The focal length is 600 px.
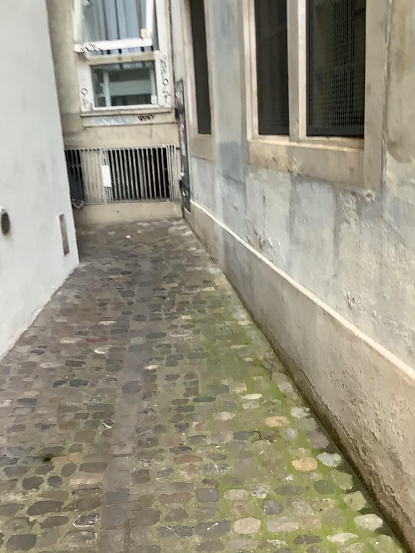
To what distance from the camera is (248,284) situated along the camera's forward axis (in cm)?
361

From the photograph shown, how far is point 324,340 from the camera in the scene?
2392mm

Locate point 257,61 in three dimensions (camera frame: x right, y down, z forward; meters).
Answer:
(0.26, -1.14, 3.23)

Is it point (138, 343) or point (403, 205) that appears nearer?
point (403, 205)

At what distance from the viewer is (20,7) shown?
13.1 feet

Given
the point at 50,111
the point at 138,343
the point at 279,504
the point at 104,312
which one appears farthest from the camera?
the point at 50,111

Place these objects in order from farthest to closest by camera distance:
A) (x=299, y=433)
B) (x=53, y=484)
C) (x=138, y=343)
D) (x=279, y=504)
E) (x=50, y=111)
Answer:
(x=50, y=111), (x=138, y=343), (x=299, y=433), (x=53, y=484), (x=279, y=504)

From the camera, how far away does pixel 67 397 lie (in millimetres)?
2819

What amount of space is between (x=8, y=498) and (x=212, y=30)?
10.2 ft

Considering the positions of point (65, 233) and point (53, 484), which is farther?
point (65, 233)

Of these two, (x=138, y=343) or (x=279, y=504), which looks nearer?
(x=279, y=504)

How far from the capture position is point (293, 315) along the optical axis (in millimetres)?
2761

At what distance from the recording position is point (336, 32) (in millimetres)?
2208

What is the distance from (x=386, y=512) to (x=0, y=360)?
2133 millimetres

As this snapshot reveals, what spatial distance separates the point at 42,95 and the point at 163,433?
297cm

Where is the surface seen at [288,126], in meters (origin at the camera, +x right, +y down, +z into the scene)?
(0.36, -0.67, 2.71)

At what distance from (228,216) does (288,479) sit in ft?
7.10

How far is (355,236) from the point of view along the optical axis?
2026 millimetres

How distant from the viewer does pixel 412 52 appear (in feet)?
5.02

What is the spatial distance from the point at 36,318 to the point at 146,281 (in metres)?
0.90

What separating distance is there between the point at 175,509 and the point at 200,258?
116 inches

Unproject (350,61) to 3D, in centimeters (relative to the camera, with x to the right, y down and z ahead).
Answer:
(48, -73, 207)

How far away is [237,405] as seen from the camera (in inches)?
105
